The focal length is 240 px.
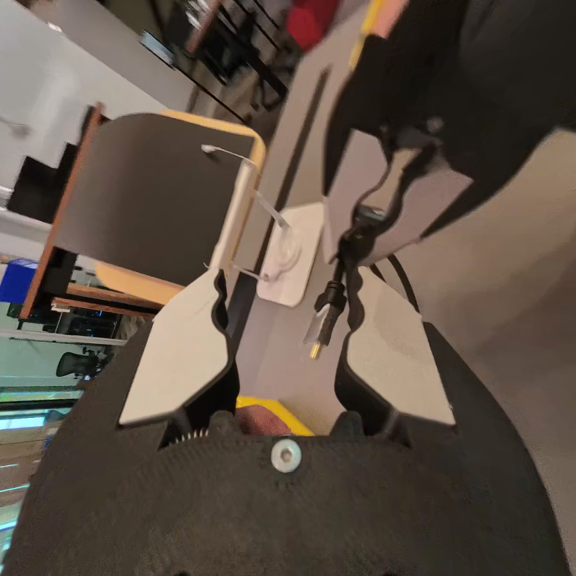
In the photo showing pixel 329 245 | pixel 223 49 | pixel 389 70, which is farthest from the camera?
pixel 223 49

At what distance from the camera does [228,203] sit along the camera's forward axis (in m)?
0.41

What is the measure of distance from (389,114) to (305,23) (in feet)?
9.55

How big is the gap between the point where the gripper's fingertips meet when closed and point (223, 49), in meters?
3.18

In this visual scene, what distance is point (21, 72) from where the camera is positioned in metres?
3.04

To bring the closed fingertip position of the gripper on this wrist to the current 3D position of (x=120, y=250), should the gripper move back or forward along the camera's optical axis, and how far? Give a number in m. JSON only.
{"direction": "forward", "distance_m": 0.284}

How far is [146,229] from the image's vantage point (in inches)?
16.72

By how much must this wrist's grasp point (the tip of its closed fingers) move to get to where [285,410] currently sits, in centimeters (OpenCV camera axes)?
(-0.5, 22.7, 28.4)

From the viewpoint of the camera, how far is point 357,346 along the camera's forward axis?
78 mm

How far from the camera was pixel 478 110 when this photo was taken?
100mm

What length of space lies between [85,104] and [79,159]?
3415 millimetres

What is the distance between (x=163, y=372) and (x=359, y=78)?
14.0 centimetres

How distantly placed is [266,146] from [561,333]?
2.68 m

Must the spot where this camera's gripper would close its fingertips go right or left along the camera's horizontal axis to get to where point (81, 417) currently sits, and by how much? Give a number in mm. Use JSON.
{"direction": "left", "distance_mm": 51}

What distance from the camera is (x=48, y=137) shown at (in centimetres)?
326.7

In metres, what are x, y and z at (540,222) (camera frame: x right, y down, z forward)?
(0.259, -0.067, 0.248)

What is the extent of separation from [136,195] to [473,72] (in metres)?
0.50

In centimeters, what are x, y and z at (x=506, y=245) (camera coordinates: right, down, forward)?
(23.8, -4.6, 26.4)

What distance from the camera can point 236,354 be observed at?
60.5 centimetres

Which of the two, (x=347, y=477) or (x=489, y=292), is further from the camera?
(x=489, y=292)

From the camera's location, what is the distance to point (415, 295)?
0.32m

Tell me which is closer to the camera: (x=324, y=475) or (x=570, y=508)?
(x=324, y=475)

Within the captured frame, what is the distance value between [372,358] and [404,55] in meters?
0.12

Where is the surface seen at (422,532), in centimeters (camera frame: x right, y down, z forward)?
(2.2, 4.0, 4.0)

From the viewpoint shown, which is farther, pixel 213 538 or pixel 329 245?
pixel 329 245

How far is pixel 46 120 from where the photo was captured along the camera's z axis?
322.7 cm

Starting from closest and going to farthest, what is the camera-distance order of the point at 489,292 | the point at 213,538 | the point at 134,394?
the point at 213,538
the point at 134,394
the point at 489,292
